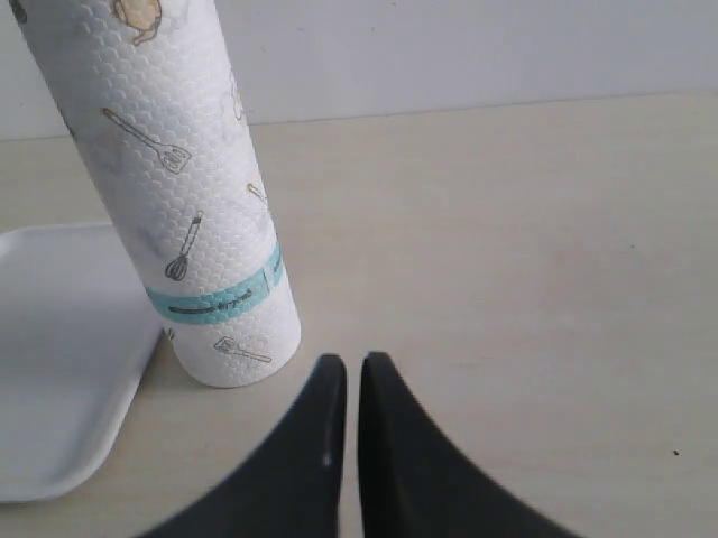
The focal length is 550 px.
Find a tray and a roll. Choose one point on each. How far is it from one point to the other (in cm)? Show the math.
Tray: at (81, 324), depth ~ 40.6 cm
Roll: at (138, 73), depth ~ 22.6 cm
Difference across the image ~ 17.0 cm
Depth difference = 40.6 - 22.6 = 18.0 cm
Total distance = sqrt(difference across the image**2 + depth difference**2) = sqrt(17.0**2 + 18.0**2) = 24.8 cm
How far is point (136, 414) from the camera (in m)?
0.336
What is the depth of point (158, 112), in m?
0.237
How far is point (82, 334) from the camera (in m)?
0.396
